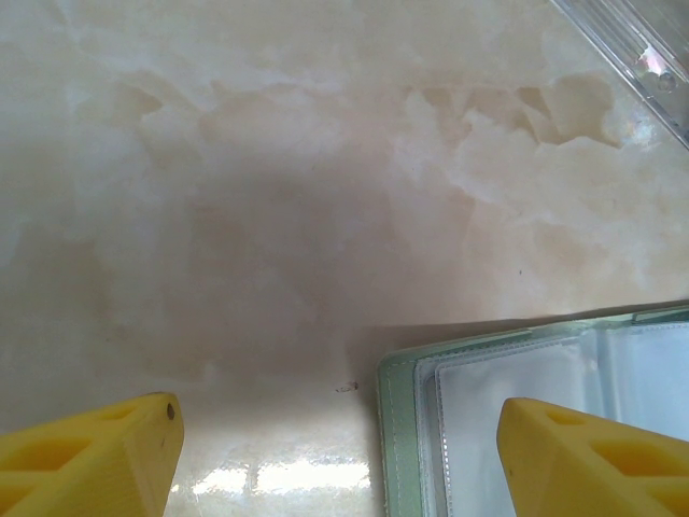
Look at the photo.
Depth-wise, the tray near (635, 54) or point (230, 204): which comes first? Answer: point (230, 204)
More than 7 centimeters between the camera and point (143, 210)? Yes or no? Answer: yes
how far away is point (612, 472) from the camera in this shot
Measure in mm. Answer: roughly 61 millimeters
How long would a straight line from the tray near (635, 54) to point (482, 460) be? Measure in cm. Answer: roughly 16.2 centimeters
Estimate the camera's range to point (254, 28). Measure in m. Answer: roughly 0.134 meters
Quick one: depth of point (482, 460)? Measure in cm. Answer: roughly 14.2 centimeters
